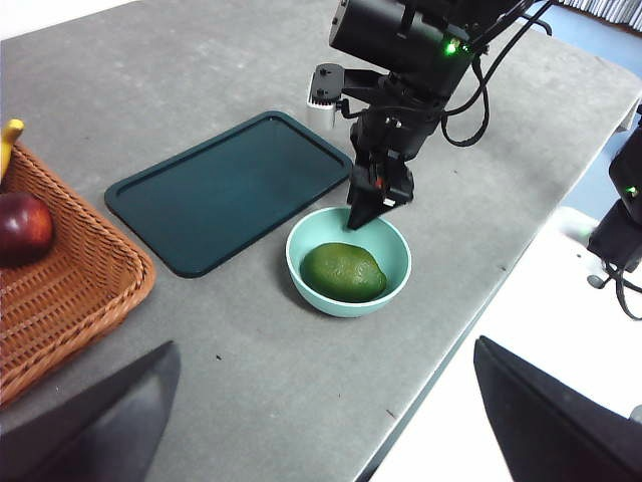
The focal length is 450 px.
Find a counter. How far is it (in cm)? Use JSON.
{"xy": [252, 393], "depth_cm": 39.3}
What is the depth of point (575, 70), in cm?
84.0
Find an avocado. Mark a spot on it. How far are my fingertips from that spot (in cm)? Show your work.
Where the fingertips would meet: pixel (332, 350), depth ≈ 12.3 cm
Avocado: pixel (343, 272), depth ≈ 43.3 cm
Forward = object depth − fingertip depth = 43.3 − 12.3 = 31.0 cm
Right of the fingertips ≈ 1.3 cm
Down from the fingertips ≈ 0.0 cm
Straight-line distance = √(forward² + right² + down²) = √(31.0² + 1.3² + 0.0²) = 31.0 cm
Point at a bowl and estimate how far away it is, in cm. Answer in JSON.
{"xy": [393, 286], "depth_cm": 44.0}
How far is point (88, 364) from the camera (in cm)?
39.2
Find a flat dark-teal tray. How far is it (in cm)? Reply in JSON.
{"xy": [202, 201], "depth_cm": 52.4}
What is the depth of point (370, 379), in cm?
41.4
